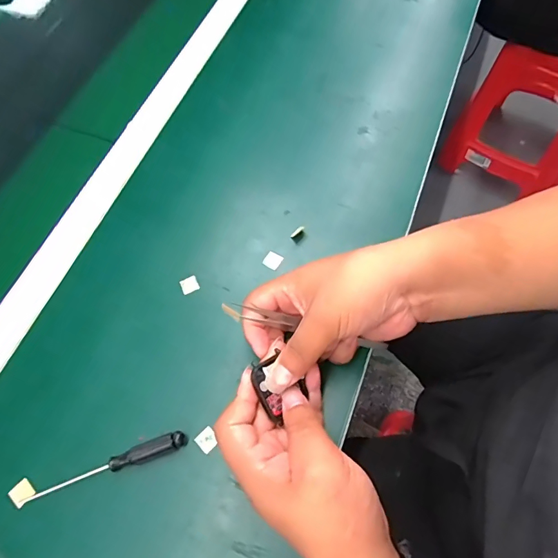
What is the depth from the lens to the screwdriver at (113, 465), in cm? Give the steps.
Edge pixels: (25, 501), (188, 437)
True size across the line of sight ≈ 13.5 cm
Apparent size = √((188 − 25)² + (501 − 437)²) = 175 px
Focal length ≈ 410 px
Depth = focal length × true size ÷ apparent size = 410 × 13.5 ÷ 175 = 31.6 cm
